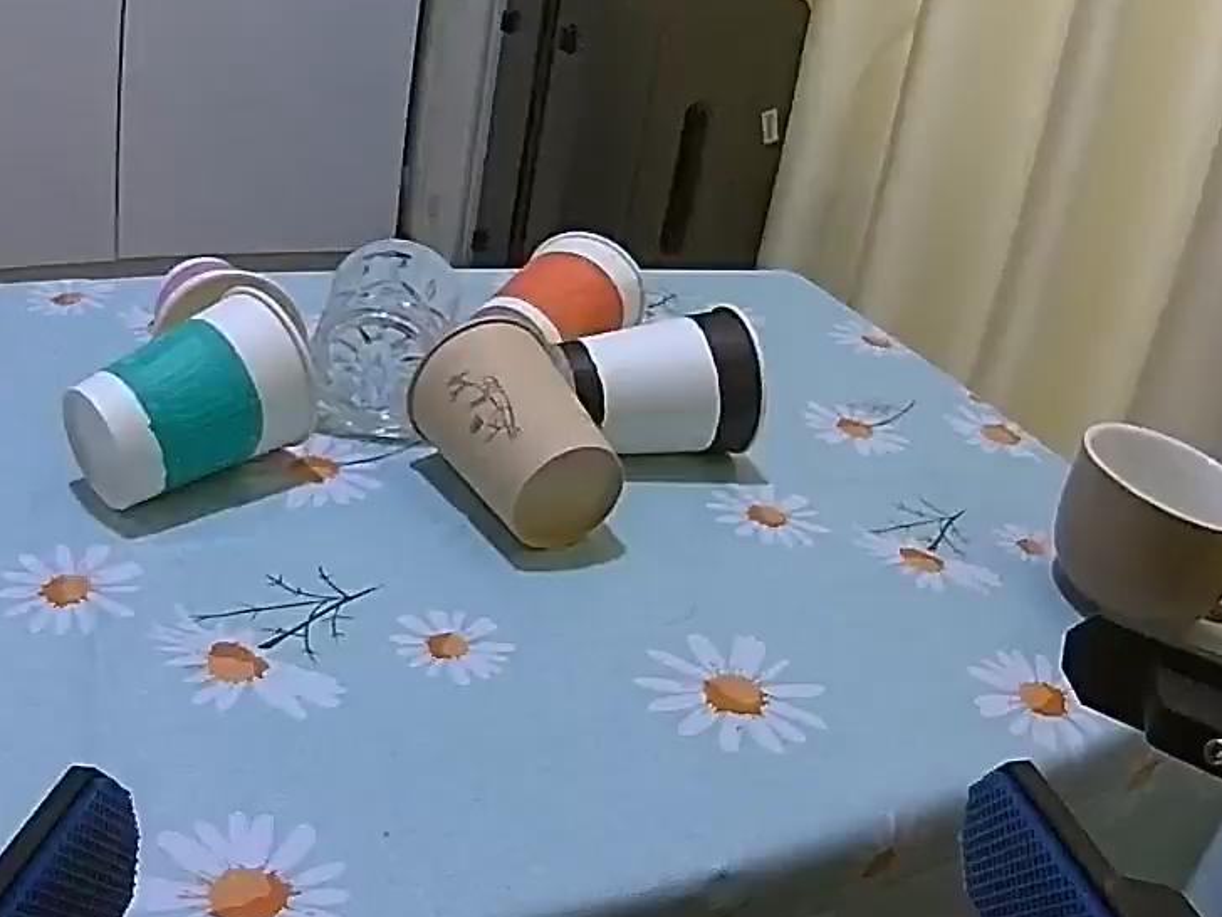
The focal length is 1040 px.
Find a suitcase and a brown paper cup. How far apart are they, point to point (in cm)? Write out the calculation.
Suitcase: at (650, 104), depth ≈ 133.9 cm
Brown paper cup: at (517, 442), depth ≈ 40.5 cm
Offset across the image ≈ 52.1 cm
Depth offset = 133.9 − 40.5 = 93.4 cm
Straight-line distance = √(offset across the image² + depth offset²) = √(52.1² + 93.4²) = 106.9 cm
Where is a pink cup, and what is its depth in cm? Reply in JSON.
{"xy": [197, 284], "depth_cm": 43.8}
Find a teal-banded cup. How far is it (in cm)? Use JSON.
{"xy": [188, 425], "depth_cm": 39.1}
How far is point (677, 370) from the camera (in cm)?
47.5
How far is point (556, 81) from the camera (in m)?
1.350
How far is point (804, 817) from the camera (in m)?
0.313
